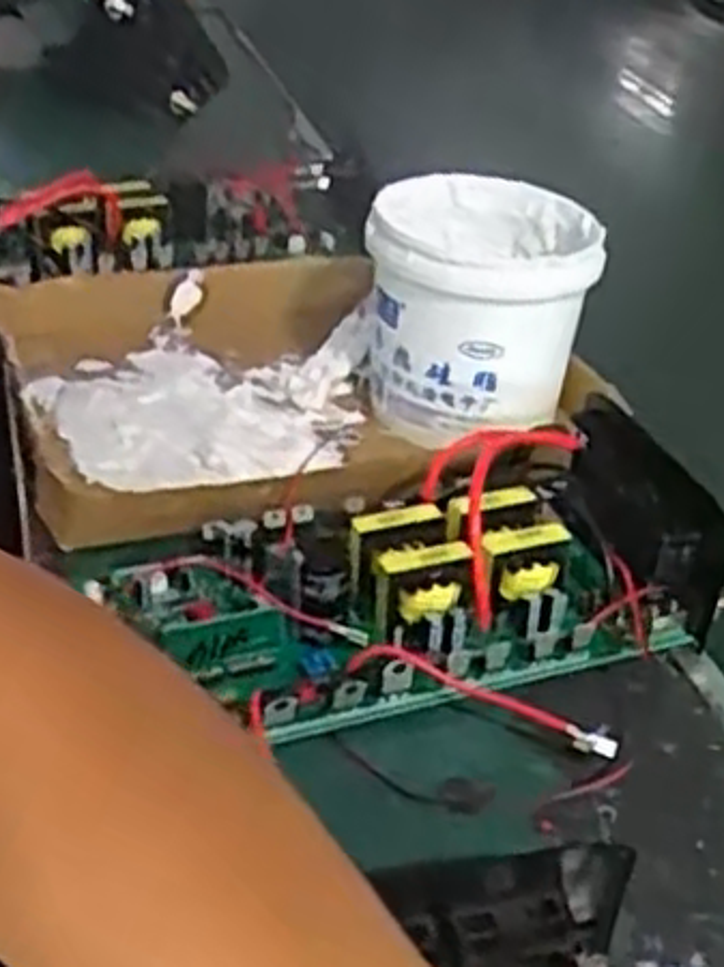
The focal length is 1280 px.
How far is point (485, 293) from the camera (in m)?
0.670
